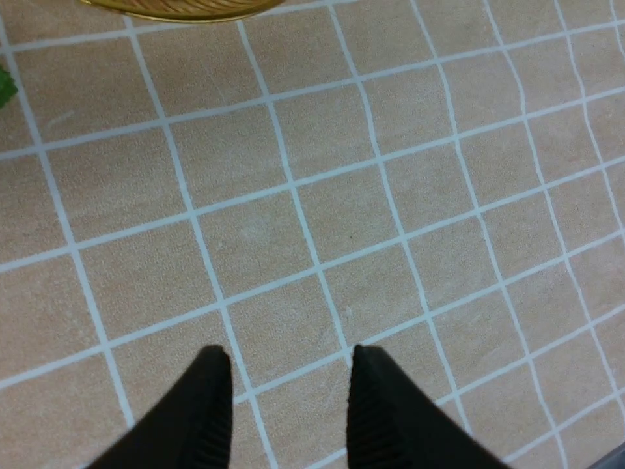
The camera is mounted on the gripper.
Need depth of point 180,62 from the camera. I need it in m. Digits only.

0.247

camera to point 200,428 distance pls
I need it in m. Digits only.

0.082

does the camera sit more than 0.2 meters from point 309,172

yes

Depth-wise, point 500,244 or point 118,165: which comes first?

point 118,165

